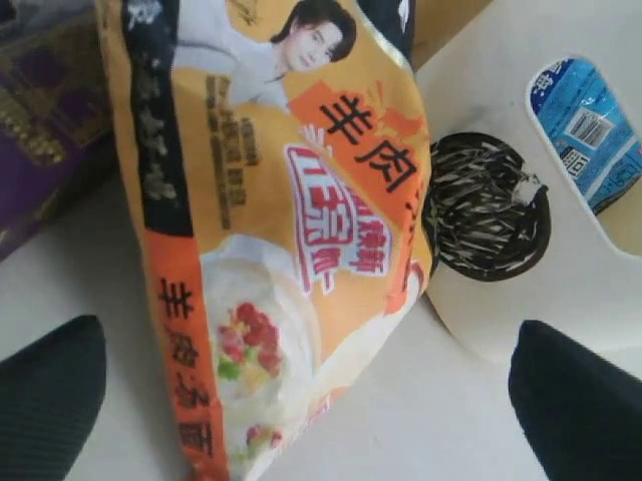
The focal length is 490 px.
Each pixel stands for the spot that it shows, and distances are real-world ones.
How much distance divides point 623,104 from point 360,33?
9.4 cm

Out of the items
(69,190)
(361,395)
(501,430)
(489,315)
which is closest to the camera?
(501,430)

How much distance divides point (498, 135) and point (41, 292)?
175mm

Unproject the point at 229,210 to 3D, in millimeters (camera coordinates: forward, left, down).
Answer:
(110, 20, -2)

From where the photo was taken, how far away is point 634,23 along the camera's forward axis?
16.3 cm

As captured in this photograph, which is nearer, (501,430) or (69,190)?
(501,430)

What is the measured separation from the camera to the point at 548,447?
84mm

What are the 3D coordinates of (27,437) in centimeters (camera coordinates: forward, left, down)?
(7.0, 4.1, 3.0)

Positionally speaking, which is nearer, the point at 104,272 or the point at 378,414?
the point at 104,272

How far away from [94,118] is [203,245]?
0.045 metres

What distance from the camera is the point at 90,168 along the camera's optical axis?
138mm

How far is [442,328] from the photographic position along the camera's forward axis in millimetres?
256

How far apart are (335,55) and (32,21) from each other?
0.083 meters

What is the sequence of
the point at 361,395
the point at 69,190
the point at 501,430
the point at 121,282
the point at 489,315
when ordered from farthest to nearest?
1. the point at 489,315
2. the point at 361,395
3. the point at 121,282
4. the point at 69,190
5. the point at 501,430

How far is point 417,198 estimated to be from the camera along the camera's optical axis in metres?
0.145

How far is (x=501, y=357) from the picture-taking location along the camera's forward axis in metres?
0.101

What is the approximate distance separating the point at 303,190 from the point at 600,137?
9.26 inches

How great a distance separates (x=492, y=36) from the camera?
20.4 centimetres

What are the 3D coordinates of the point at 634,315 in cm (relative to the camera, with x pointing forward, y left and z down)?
(19.5, -12.3, 3.7)

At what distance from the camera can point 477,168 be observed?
0.214 m

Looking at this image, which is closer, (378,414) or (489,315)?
(378,414)

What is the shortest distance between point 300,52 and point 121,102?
62 millimetres

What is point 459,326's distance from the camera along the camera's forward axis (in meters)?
0.247
